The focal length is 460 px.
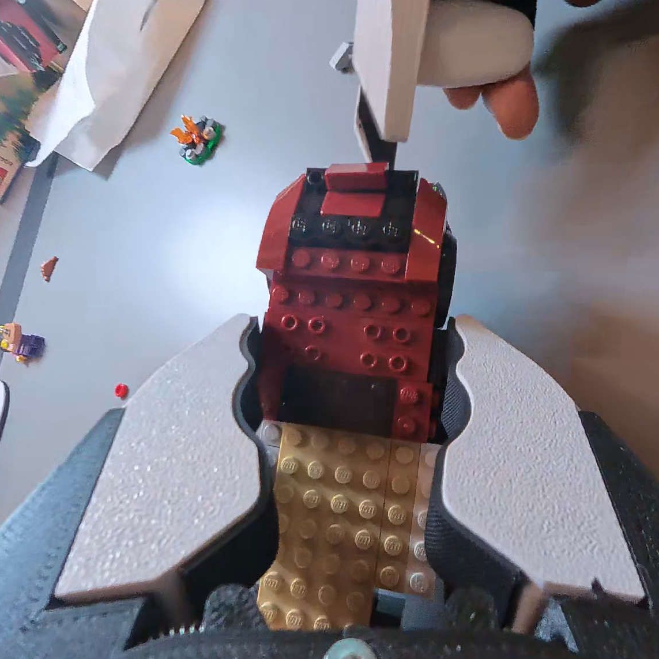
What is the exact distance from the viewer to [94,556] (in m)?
0.065

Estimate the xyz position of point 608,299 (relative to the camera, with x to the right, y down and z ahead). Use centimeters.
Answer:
(8.7, -0.9, 14.1)

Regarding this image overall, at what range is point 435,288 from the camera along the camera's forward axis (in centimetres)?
11.9

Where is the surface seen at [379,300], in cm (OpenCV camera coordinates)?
(1.4, -0.7, 12.4)

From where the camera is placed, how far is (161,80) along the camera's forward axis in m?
0.392

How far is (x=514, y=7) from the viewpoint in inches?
5.94

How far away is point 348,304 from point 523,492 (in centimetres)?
6.9

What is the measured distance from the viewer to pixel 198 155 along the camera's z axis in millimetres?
308

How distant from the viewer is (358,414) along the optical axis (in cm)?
12.4

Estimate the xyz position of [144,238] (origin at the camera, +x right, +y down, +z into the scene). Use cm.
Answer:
(-12.3, -5.9, 32.3)

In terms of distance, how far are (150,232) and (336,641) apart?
310 millimetres

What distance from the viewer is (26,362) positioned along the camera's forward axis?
0.365 metres

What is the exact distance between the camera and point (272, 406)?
0.130m

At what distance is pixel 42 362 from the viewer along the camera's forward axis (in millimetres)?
350
